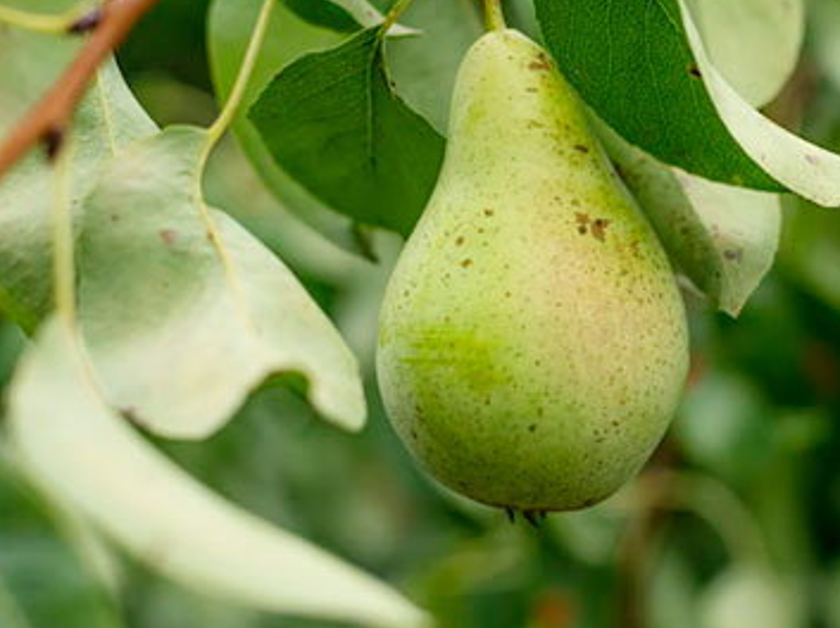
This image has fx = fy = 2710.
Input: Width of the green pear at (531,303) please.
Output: 59 millimeters
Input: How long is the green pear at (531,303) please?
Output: 94 millimeters
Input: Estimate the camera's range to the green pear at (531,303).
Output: 519 millimeters
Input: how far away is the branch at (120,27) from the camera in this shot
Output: 477 millimeters
